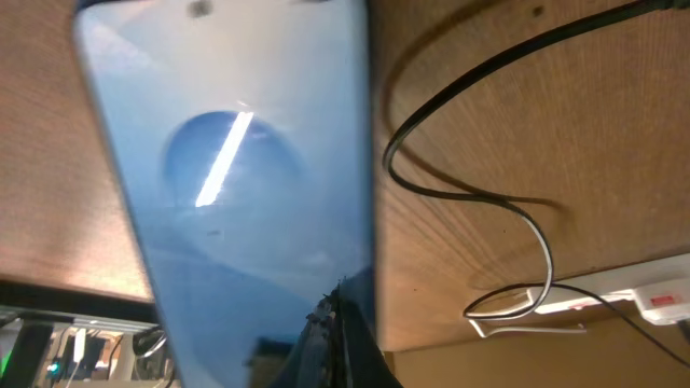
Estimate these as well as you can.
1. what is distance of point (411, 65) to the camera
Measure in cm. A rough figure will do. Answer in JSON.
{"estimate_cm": 14}
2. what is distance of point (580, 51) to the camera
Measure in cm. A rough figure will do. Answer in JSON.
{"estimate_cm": 14}
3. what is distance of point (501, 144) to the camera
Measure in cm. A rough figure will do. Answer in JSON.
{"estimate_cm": 19}
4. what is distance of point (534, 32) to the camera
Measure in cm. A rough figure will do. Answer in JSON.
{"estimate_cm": 13}
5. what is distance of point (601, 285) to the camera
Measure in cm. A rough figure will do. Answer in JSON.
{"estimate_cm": 40}
